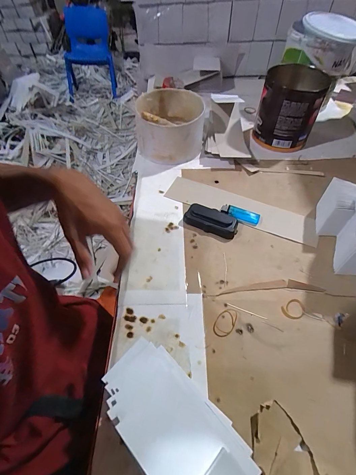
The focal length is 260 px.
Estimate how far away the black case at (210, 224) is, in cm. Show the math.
Opposite edges: (184, 213), (237, 232)
Actual size: about 11.3 cm
Apparent size = sqrt((237 - 184)^2 + (232 - 213)^2) = 56 px
Distance from the camera = focal length * actual size / apparent size = 260 * 11.3 / 56 = 52.5 cm
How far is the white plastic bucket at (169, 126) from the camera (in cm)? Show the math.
Opposite edges: (169, 88), (169, 165)
Actual size: about 19.5 cm
Apparent size = 165 - 88 = 77 px
Distance from the camera = focal length * actual size / apparent size = 260 * 19.5 / 77 = 65.8 cm
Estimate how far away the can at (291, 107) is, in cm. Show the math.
Opposite edges: (302, 64), (279, 151)
Actual size: about 23.5 cm
Apparent size = sqrt((302 - 279)^2 + (151 - 64)^2) = 90 px
Distance from the camera = focal length * actual size / apparent size = 260 * 23.5 / 90 = 67.9 cm
